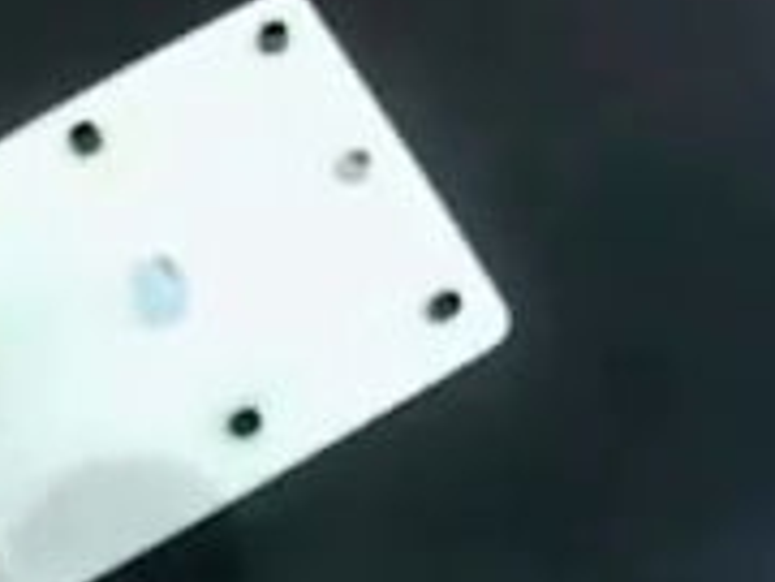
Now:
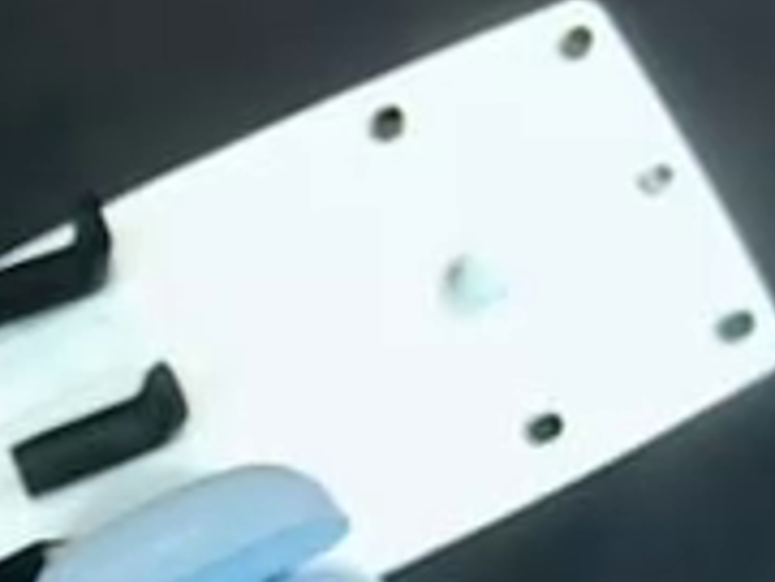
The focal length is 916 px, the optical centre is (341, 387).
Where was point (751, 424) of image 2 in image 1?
[472, 402]
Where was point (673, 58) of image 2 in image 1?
[384, 42]
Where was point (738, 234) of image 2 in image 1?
[448, 213]
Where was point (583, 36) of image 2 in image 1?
[279, 30]
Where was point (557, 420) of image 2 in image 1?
[254, 414]
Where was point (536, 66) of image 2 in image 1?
[231, 65]
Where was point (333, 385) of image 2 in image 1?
[45, 395]
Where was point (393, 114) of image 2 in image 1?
[88, 128]
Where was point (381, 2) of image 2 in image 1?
[90, 18]
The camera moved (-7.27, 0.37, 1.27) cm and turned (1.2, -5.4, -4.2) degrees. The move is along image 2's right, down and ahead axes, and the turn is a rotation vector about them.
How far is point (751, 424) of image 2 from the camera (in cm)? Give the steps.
In image 1: (472, 402)
Lens distortion: too large to triangulate
Depth by eye ≈ 30.4 cm
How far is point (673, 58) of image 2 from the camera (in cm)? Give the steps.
In image 1: (384, 42)
Lens distortion: too large to triangulate
Depth by eye ≈ 32.3 cm
